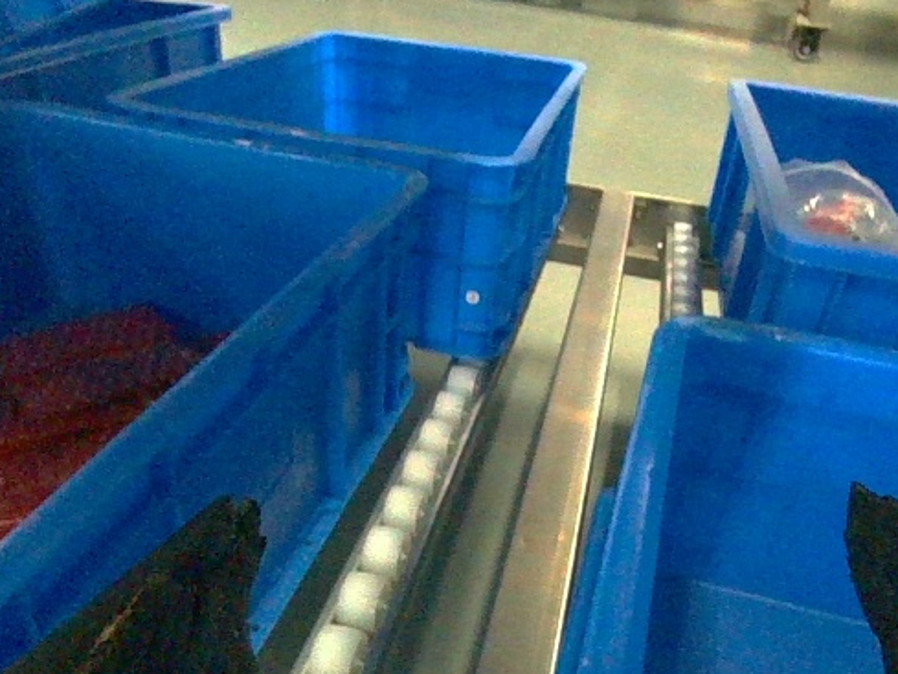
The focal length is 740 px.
How far are the pincers' tips from the blue crate at 722,665 (cm)? Roughly is fine. Format: JSON
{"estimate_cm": 32}
